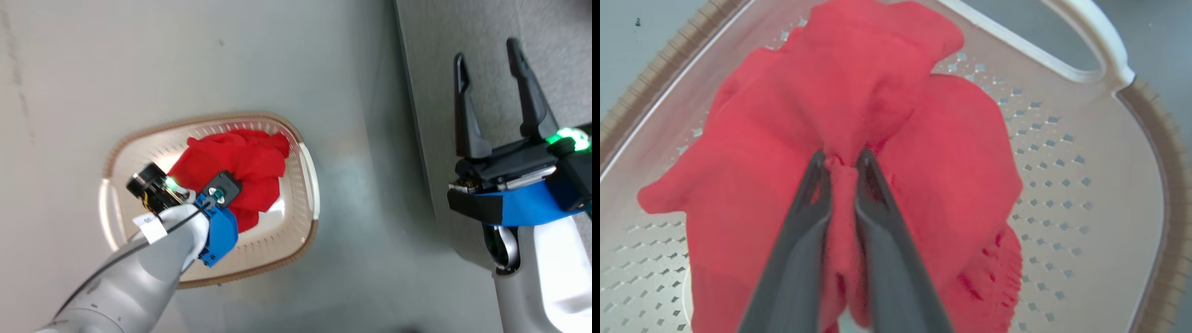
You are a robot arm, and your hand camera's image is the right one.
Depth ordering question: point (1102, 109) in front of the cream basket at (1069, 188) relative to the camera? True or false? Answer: True
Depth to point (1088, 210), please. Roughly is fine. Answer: 19 centimeters
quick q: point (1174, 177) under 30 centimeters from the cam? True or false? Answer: True
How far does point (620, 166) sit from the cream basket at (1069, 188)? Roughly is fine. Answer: 24 centimeters
